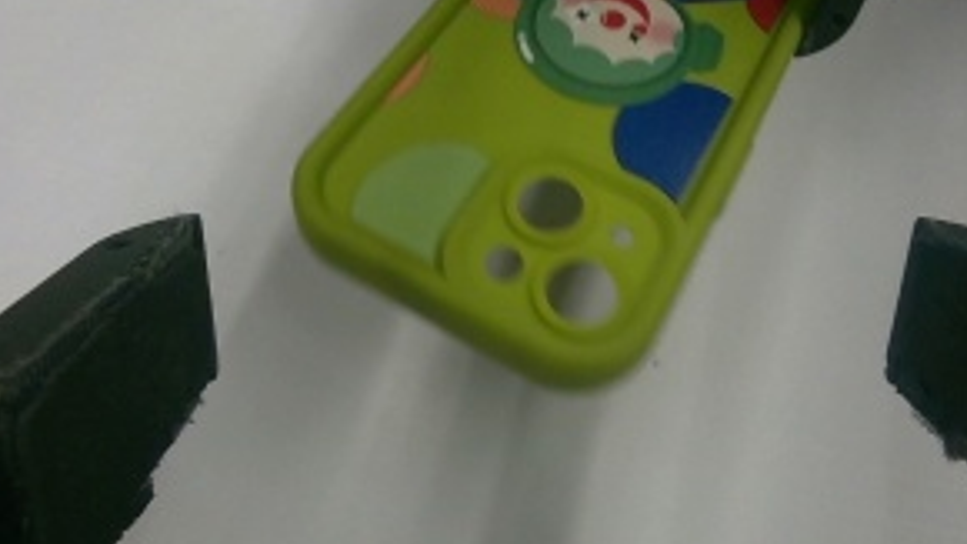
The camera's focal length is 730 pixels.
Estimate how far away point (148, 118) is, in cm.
23.6
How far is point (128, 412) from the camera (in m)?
0.071
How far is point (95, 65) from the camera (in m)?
0.248
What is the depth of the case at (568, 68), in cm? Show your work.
Real span ≈ 7.2 cm
Opposite edges: (440, 1), (741, 159)
Apparent span = √((741 − 440)² + (159 − 1)²) = 340 px
Depth = focal length × real span / apparent span = 730 × 7.2 / 340 = 15.5 cm
